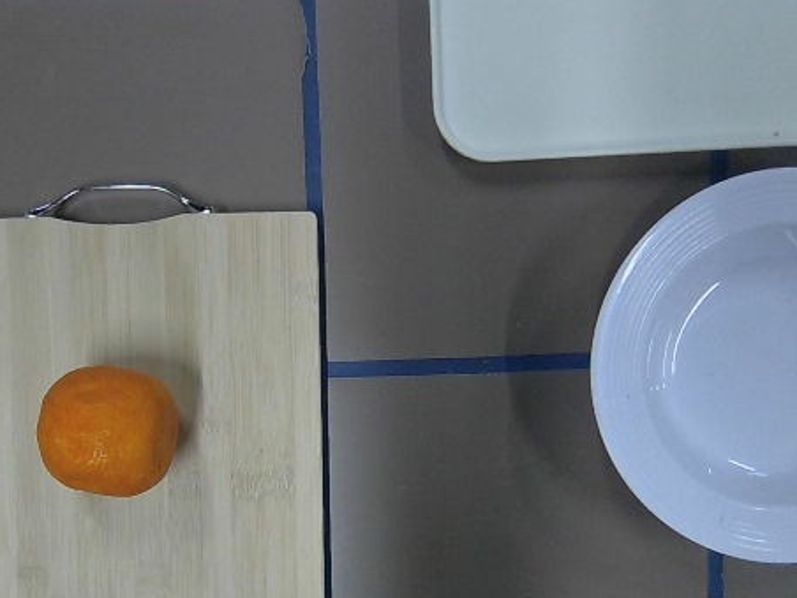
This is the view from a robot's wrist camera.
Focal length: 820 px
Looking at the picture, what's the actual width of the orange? 75 millimetres
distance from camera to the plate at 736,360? 487 millimetres
